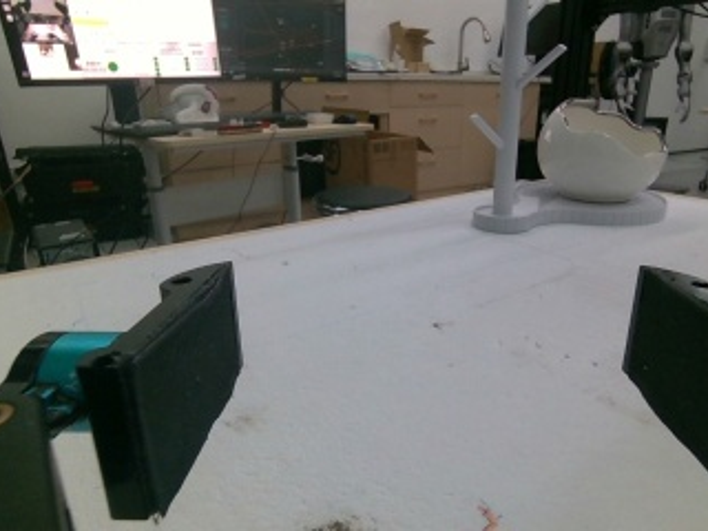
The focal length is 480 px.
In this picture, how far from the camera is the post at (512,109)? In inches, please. Around 17.5in
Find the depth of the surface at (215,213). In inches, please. Around 67.1in
